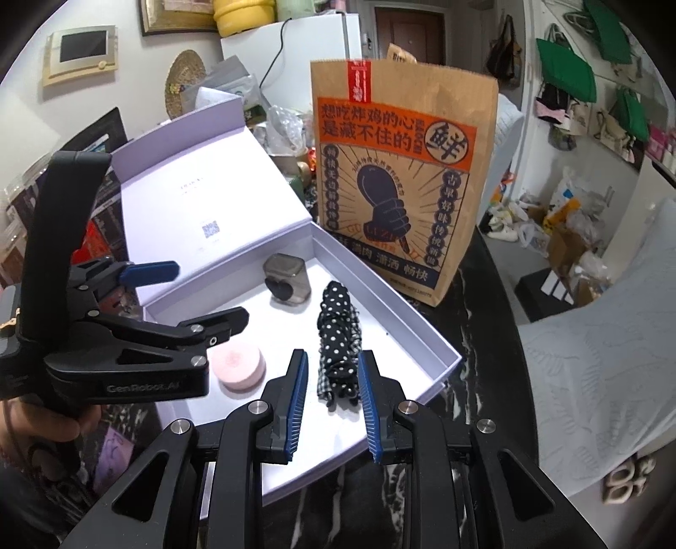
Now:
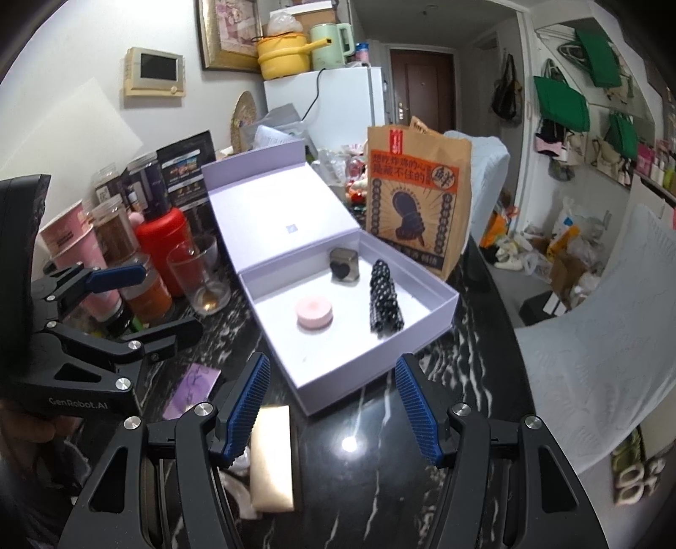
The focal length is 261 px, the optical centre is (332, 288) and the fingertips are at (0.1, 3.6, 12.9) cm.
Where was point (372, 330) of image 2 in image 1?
[321, 398]
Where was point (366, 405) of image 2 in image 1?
[307, 515]
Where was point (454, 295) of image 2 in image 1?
[458, 358]
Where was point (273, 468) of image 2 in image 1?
out of view
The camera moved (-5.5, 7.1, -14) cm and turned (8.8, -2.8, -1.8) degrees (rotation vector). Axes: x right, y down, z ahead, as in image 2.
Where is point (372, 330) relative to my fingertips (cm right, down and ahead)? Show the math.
Match in image 1: (321, 398)
Lens distortion: small
Corrected for the turn = (321, 398) rotated by (-8.8, 2.8, 1.8) degrees = (329, 448)
Disparity in y = 448 - 330 = 118 px
Pixels from centre = 448 - 288 = 160 px
Depth = (focal length × move down - pixels from centre × move ahead) / disparity = (261 × 7.1 - 160 × (-14)) / 118 = (1853.1 - (-2240)) / 118 = 4093.1 / 118 = 34.7 cm
Right of the camera = (x - centre x) × depth / focal length = (372 - 332) × 34.7 / 261 = 5.3 cm
Down from the camera = (y - centre y) × depth / focal length = (330 - 288) × 34.7 / 261 = 5.6 cm
Offset = (right, down, depth) - fingertips = (5.3, 5.6, 34.7) - (0.1, 3.6, 12.9) = (5.2, 2.0, 21.8) cm
Between the fingers? no
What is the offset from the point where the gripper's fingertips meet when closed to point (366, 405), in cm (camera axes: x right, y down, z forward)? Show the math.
Match in image 1: (307, 515)
Lens distortion: too large to triangulate
Depth by eye ≈ 26.0 cm
Right of the camera ≈ 3.6 cm
Down from the camera ≈ 12.7 cm
Offset = (right, down, depth) - fingertips = (3.6, 12.7, 26.0) - (0.1, 3.6, 12.9) = (3.5, 9.1, 13.1) cm
Between the fingers? no
